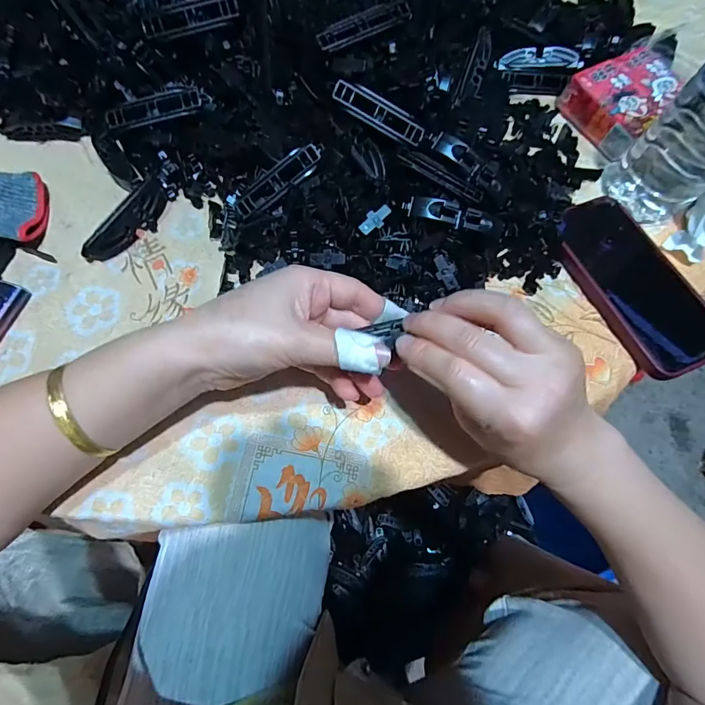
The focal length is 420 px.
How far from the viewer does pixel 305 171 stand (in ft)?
1.028

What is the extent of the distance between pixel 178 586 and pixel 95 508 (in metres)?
0.086

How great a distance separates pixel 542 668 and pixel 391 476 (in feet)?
0.624

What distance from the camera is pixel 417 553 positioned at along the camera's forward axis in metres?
0.849

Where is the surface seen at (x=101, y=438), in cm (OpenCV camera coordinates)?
(-13.6, 4.7, 22.1)

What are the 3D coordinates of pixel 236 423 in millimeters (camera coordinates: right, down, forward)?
(-78, 48, 278)

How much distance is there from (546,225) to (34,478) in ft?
1.276

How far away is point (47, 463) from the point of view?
0.736 feet

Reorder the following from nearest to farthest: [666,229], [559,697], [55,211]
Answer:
[559,697], [55,211], [666,229]

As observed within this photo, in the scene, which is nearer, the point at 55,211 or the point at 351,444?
the point at 351,444

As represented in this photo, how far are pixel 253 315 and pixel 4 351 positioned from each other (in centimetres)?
21.0

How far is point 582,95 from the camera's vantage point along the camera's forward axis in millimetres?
407

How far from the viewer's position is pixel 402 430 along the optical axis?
285 millimetres

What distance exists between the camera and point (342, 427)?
0.927 feet

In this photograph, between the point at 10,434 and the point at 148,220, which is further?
the point at 148,220

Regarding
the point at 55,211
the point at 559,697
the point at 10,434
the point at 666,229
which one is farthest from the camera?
the point at 666,229

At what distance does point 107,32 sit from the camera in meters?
0.339

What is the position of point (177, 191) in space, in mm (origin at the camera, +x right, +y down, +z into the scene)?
(-148, -135, 349)

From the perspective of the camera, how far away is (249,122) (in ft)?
1.088

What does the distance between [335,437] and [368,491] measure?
4.1cm

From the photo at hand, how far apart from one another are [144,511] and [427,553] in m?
0.760

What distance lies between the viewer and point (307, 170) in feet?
1.030

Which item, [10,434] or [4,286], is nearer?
[10,434]
